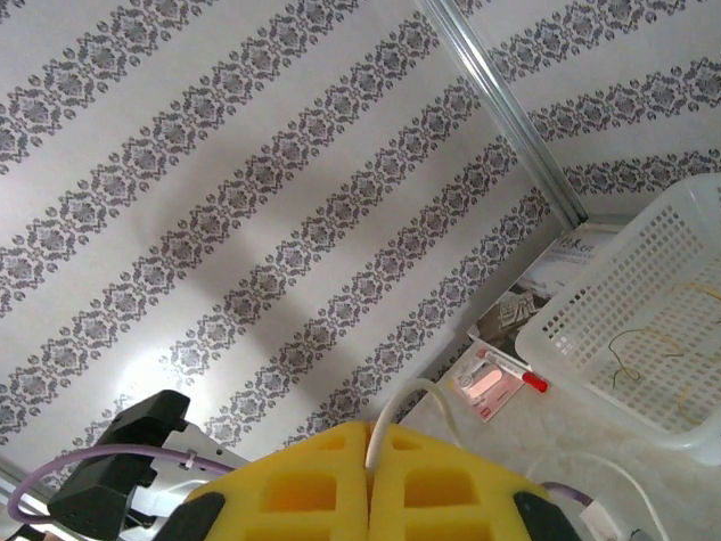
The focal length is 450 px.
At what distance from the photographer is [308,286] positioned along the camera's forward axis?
78.9 cm

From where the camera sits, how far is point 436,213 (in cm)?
84.9

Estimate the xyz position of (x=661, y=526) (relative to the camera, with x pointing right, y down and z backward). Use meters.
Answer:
(0.289, 0.246, -0.422)

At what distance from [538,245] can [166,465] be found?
814 mm

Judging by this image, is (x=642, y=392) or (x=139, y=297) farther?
(x=139, y=297)

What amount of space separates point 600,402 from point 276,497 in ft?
1.51

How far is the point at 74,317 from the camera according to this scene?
677mm

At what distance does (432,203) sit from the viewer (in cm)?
84.2

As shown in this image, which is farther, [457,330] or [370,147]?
[457,330]

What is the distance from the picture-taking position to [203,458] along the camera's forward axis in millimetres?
352

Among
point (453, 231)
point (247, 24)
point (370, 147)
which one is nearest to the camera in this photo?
point (247, 24)

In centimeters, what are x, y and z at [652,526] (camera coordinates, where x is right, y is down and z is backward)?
(28.4, 24.9, -42.7)

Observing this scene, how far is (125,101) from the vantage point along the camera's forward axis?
0.66 metres

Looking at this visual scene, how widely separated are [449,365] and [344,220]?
36.2 cm

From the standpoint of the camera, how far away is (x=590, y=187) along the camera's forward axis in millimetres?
854

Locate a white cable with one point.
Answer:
(391, 414)

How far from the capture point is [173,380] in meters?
0.74

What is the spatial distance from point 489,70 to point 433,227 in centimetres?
30.0
